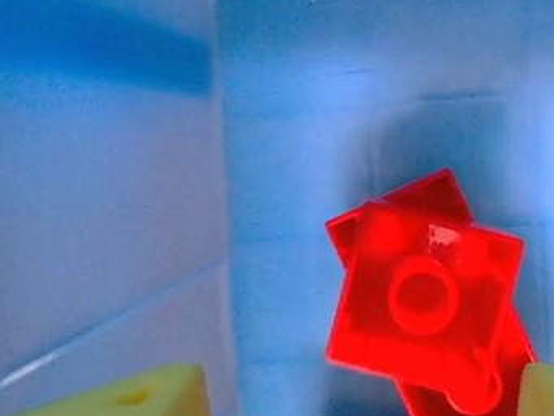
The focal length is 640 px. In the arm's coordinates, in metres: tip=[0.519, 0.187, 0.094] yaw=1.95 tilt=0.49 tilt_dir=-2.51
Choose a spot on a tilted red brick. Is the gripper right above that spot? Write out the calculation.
Tilted red brick: at (424, 306)
Spot straight below the gripper: (388, 321)
Error right in the picture ≈ 0.008 m
Error up in the picture ≈ 0.003 m
Picture right, in the arm's axes = (cos(yaw), sin(yaw)) = (cos(1.95), sin(1.95)) = (-0.370, 0.929)
Picture up, in the arm's axes = (-sin(yaw), cos(yaw)) = (-0.929, -0.370)
Move = error right * picture right + error up * picture up = 0.008 * (-0.370, 0.929) + 0.003 * (-0.929, -0.370) = (-0.006, 0.006) m
Goal = tip + move = (0.519, 0.187) + (-0.006, 0.006) = (0.513, 0.193) m
Distance to move = sqrt((-0.006)^2 + 0.006^2) = 0.008 m
Lined up (within 0.02 m)? 0.008 < 0.02, so yes
